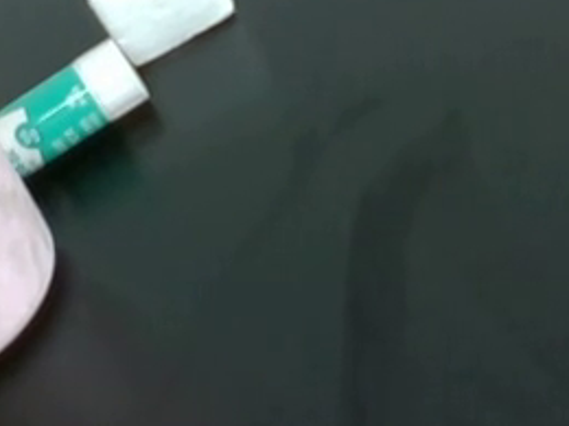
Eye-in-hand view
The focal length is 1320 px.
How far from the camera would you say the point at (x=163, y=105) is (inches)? 12.8 inches
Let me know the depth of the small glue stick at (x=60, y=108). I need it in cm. 32.1 centimetres
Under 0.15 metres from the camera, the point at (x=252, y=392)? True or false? false
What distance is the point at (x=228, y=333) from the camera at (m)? 0.264 metres
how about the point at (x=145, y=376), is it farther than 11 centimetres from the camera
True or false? true
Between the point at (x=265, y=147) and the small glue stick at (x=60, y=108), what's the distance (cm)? 5.7 centimetres
